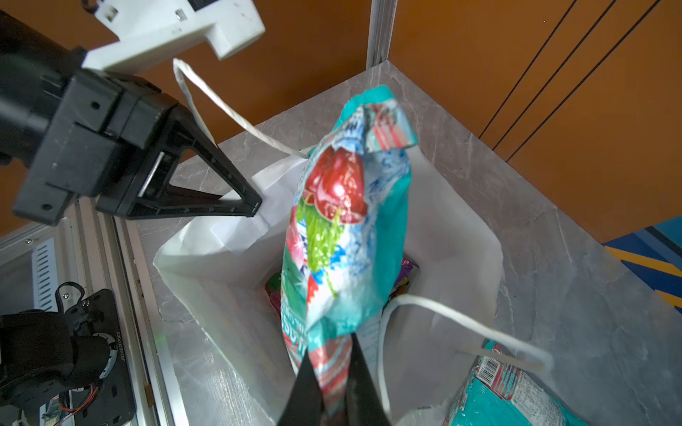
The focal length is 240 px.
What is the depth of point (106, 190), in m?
0.126
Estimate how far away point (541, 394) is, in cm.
31.8
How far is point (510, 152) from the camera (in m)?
0.489
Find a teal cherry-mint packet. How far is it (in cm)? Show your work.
Location: (346, 228)
Edges: (322, 390), (368, 91)
Size in the image = √((368 − 322)² + (390 − 91)²) = 303 px
Physical size ≈ 9.1 cm
Depth = focal length × physical size / size in the image = 240 × 9.1 / 303 = 7.2 cm
